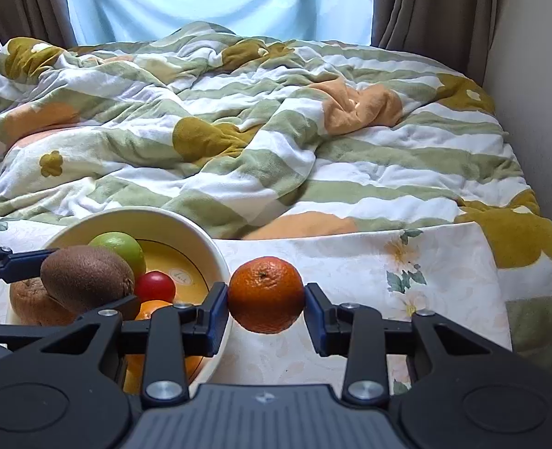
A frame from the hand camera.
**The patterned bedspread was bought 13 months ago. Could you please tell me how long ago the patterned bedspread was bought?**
13 months ago

**Next, the distance between point (194, 237) and the orange located at (266, 302).**
16.1 centimetres.

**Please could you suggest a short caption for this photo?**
Robot gripper handling fruit near a bed

**is point (379, 279) behind point (176, 185) depth-wise
Reply YES or NO.**
NO.

**Depth-wise, point (199, 359) or point (158, 2): which comes first?**
Point (199, 359).

**Compared with the orange located at (266, 302), is point (544, 319) closer to the camera? Reply YES or NO.**
NO.

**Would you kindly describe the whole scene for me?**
A black gripper holds a round orange fruit above a white cloth with a small floral pattern. To the left is a pale, round dish with assorted fruit-like items in it, partly hidden by the gripper and another dark mechanical part holding a brown, rounded object. Behind them lies a wrinkled cover patterned in green, white, mustard and peach.

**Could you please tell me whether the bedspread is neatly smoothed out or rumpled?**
Rumpled

